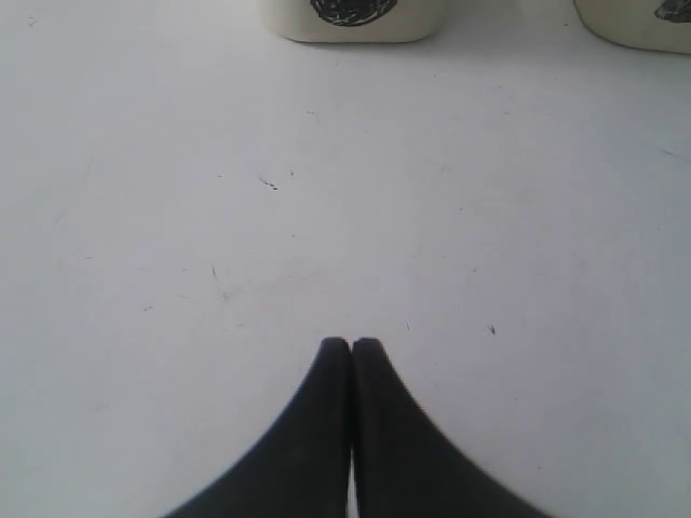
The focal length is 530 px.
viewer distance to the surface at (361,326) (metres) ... 0.249
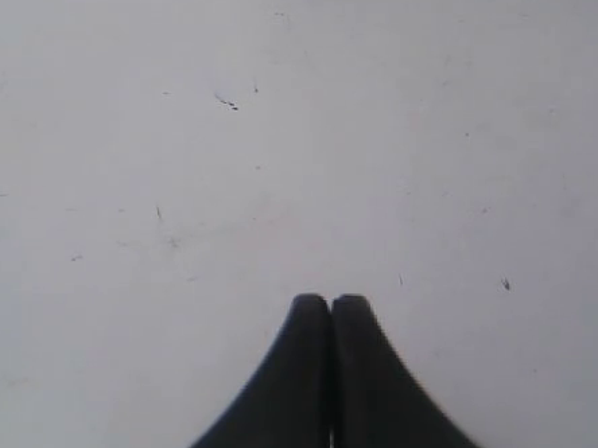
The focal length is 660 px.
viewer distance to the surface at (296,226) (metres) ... 0.266
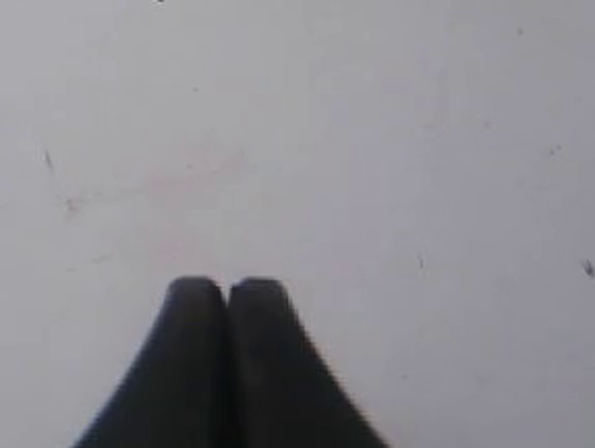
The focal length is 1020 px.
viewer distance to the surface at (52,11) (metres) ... 0.298
